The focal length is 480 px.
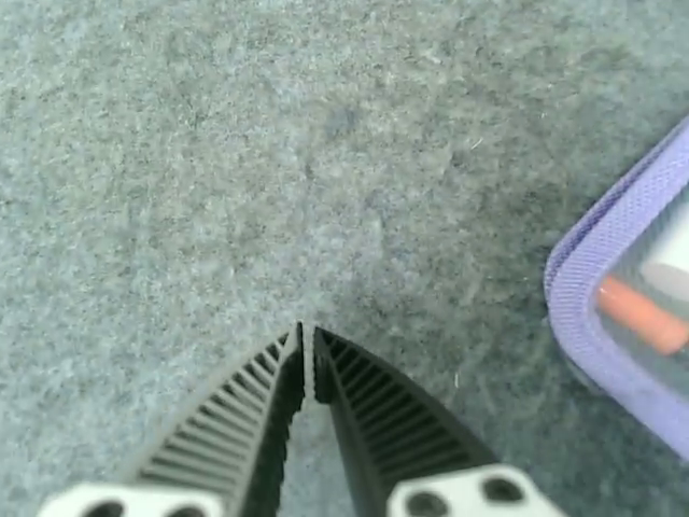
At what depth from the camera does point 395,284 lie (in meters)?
0.156

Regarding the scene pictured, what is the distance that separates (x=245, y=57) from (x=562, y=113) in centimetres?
11.6

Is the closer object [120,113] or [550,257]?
[550,257]

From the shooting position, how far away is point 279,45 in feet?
0.608

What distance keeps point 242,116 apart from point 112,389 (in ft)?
0.341

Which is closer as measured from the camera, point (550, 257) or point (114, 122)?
point (550, 257)

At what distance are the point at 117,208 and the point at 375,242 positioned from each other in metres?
0.093

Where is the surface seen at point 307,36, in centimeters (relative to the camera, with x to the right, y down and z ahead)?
(-1.3, -8.5, 18.5)

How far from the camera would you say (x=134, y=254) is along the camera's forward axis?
17.0cm

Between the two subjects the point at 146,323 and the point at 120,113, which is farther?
the point at 120,113

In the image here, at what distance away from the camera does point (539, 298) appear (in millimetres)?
150

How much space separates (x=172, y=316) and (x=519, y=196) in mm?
121

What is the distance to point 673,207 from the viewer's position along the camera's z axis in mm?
150

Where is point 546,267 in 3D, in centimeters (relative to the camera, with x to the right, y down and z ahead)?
(6.4, 0.2, 15.2)

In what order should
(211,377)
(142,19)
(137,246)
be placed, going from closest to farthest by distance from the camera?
(211,377) < (137,246) < (142,19)

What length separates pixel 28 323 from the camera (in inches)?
6.60

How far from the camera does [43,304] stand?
0.169 metres

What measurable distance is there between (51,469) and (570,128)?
0.201 metres

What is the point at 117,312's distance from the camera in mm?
165

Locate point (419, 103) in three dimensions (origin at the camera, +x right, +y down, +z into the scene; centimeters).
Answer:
(2.7, -5.5, 17.2)

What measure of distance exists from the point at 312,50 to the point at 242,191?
6.1 centimetres

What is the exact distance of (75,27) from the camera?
0.199 m

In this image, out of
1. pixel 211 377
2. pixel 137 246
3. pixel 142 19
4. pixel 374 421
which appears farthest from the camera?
pixel 142 19
